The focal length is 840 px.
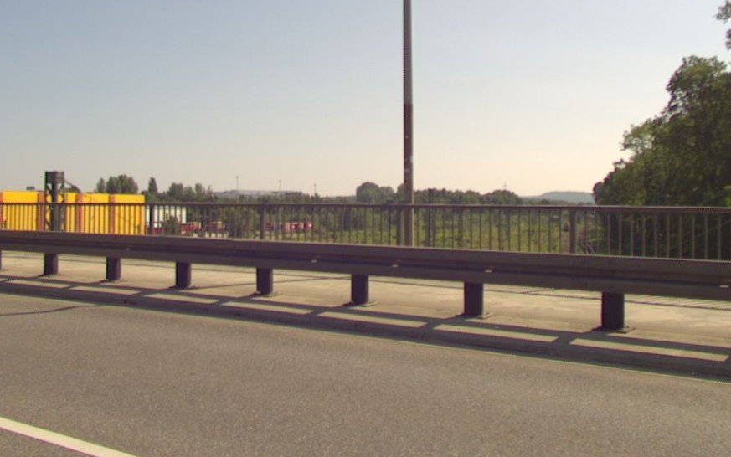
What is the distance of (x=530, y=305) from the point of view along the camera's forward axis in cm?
912

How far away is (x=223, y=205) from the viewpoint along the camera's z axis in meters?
13.5

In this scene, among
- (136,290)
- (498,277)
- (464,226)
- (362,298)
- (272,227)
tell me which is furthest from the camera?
(272,227)

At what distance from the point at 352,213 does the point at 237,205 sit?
227 centimetres

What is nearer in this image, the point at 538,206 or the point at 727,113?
the point at 538,206

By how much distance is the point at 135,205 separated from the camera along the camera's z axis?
14.6 meters

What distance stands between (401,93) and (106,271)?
17.6 feet

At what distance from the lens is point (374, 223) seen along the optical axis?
39.3 feet

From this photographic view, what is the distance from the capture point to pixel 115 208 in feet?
48.6

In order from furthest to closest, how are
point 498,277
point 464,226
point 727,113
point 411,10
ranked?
point 727,113, point 411,10, point 464,226, point 498,277

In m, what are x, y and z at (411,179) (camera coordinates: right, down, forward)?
(0.64, -0.69, 12.04)

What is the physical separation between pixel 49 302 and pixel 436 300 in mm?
4777

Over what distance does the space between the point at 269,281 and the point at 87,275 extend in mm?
4179

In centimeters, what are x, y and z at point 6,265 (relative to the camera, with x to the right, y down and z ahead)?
(-596, 61, 1351)

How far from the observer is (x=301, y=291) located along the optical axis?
10119 mm

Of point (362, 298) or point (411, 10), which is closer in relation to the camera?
point (362, 298)

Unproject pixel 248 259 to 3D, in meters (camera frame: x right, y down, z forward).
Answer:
(-1.33, 0.34, 9.36)

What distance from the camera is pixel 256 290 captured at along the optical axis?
10.4 meters

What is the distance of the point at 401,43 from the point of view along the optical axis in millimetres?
11950

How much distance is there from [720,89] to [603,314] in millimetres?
75230

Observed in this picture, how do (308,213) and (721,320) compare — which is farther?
(308,213)

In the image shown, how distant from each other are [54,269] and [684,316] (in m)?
8.29

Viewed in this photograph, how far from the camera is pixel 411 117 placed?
1201 centimetres
